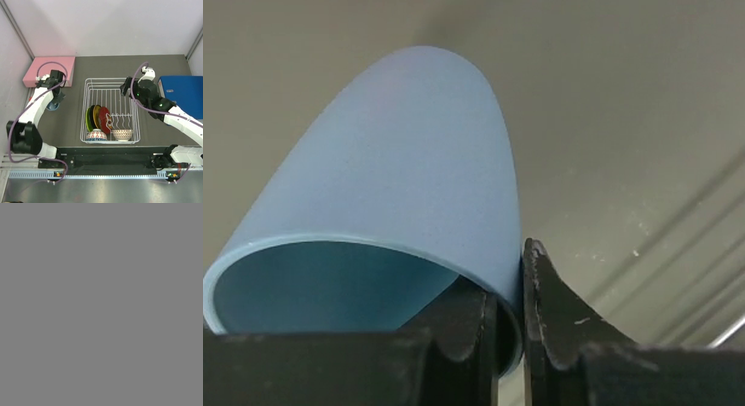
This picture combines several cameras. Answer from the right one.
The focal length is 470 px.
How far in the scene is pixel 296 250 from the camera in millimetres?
143

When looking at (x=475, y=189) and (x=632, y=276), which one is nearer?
(x=475, y=189)

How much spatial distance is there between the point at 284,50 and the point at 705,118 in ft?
0.784

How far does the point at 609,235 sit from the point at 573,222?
0.079ft

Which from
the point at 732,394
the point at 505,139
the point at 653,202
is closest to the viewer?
the point at 732,394

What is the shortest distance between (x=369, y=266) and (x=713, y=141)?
0.209m

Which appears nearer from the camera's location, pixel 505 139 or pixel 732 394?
pixel 732 394

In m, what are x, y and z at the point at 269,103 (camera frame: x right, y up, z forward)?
(-0.116, 0.057, 0.275)

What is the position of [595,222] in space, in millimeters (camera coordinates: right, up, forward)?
(74, -12, 283)

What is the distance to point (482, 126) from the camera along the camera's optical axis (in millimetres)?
137

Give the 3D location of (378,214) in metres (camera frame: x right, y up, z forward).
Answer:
(-0.019, -0.002, 0.099)

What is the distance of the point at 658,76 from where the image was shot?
0.253m

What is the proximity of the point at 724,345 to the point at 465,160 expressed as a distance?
0.093m

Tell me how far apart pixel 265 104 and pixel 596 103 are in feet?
0.618

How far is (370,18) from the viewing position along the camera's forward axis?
256mm

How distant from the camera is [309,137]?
4.94 inches

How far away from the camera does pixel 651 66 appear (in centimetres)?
25.1

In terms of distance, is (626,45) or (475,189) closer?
(475,189)

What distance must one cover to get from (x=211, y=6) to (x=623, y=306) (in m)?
0.296

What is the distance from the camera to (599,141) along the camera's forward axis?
0.267m

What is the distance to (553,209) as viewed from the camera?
0.927 feet

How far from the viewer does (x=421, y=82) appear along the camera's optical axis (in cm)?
14.2

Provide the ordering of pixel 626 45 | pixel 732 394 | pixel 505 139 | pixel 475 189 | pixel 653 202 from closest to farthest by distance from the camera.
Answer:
pixel 732 394 → pixel 475 189 → pixel 505 139 → pixel 626 45 → pixel 653 202
